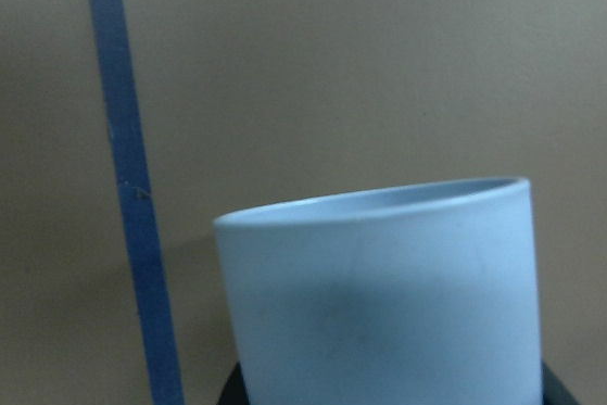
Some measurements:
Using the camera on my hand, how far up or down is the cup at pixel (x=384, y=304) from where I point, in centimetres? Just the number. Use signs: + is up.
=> 4.5
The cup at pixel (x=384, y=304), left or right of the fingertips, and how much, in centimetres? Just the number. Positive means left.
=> 0.5
